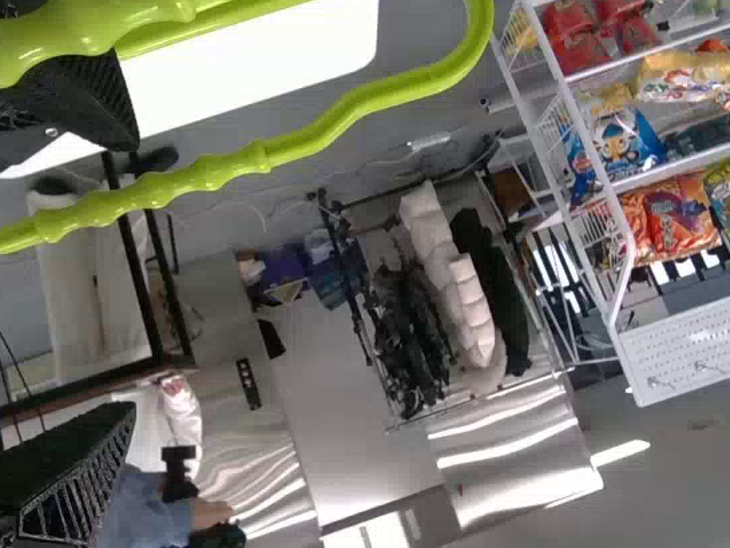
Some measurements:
The range from the camera to the surface at column 639, row 191 is 5ft.
Going straight from the surface at column 371, row 186 to the surface at column 428, row 374 covers 4ft.
Seen from the camera, the surface at column 31, row 267 lies further off than the surface at column 63, row 415 by about 4ft.
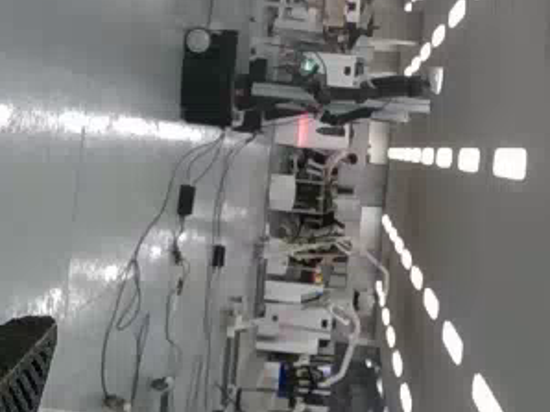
The range from the camera to the surface at column 98, row 300 is 11ft.
Going straight from the surface at column 301, row 377 to the surface at column 11, row 45 covers 24ft.
Seen from the camera, the surface at column 301, row 377 lies further off than the surface at column 128, row 350 by about 17ft.
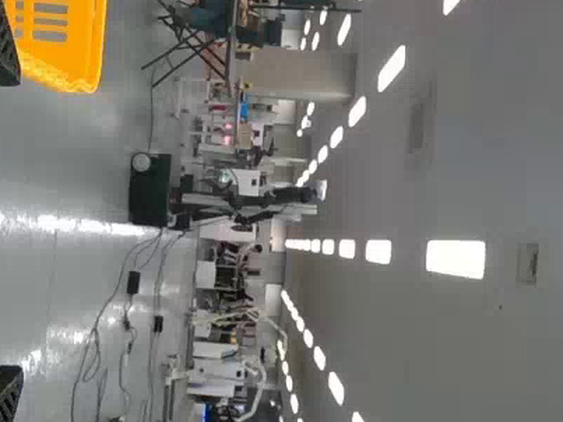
The range from the camera to the surface at column 302, row 133 is 31ft.
Going straight from the surface at column 320, row 127 to the surface at column 546, row 49 covers 20ft.
Seen from the camera, the surface at column 158, row 182 lies further off than the surface at column 97, row 366 by about 2ft.
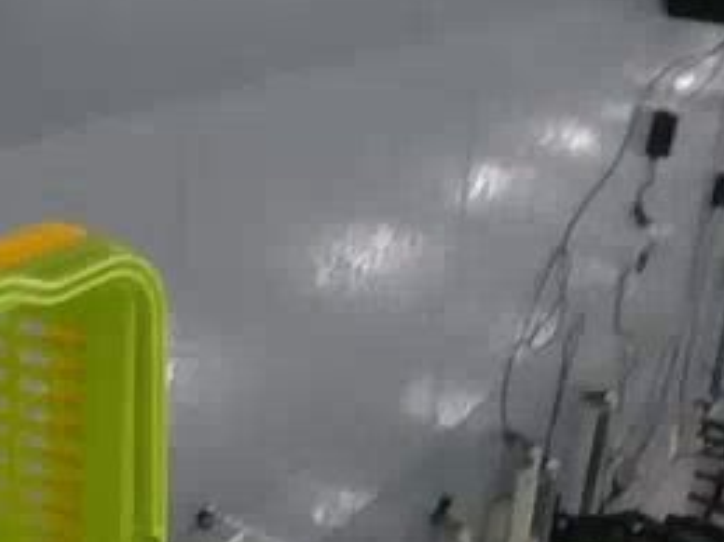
The range from the camera to the surface at column 289, row 386 is 8ft.
Going straight from the surface at column 252, row 445 to the surface at column 272, row 314 covers 1ft.
Seen from the camera, the surface at column 686, row 509 lies further off than the surface at column 272, row 314 by about 17ft.
